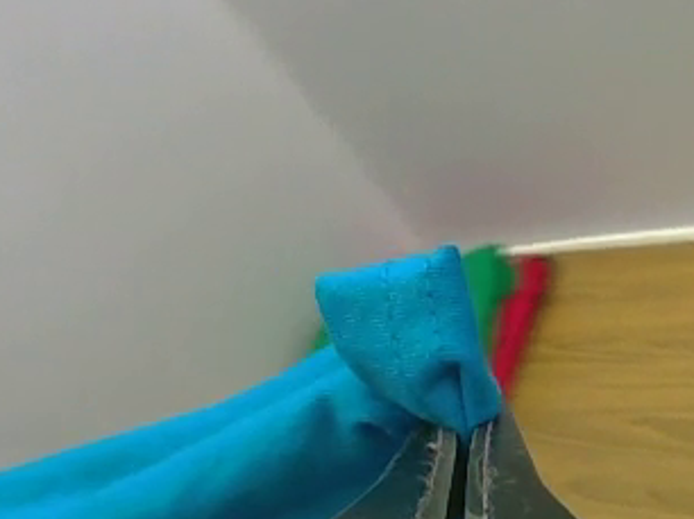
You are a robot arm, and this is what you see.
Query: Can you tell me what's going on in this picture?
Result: A gripper is pinching a piece of bright blue fabric, with green and red items behind it, near pale walls and a wood-look surface.
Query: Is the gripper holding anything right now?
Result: Yes, a blue cloth.
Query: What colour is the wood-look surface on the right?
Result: It is a yellowish brown.
Query: Distance, the pinched cloth at (407, 338) to the point at (248, 384) in m? Roughly is fine.
Result: 0.91 m
Query: closer one? the point at (686, 334) / the point at (180, 264)
Result: the point at (686, 334)
Query: Is the pinched cloth at (407, 338) further back in the scene than the point at (268, 180)?
Result: no
